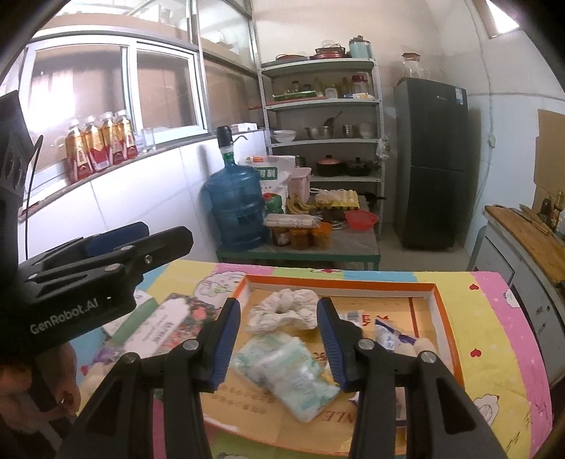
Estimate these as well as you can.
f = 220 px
**Tell me the distance between the point at 109,171 and the point at 141,300. [cm] Leave out the unit.**
49.8

**I wonder if the point at 329,278 is further away from the camera than the point at 376,187. Reply YES or NO.**
NO

**Let me check the distance from the point at 320,144 to the point at 365,125. [cm] Leave out the unit.**
48.6

**Could you work out the distance between the point at 329,278 and the point at 376,187 (cm)? Leave out the unit.**
173.3

**Tell me the distance from the viewpoint to the point at 109,171. [cm] Leave out the unit.**
47.8

**What's the camera depth reading for the point at 141,300 (cm)? Leave out the unit.**
25.6

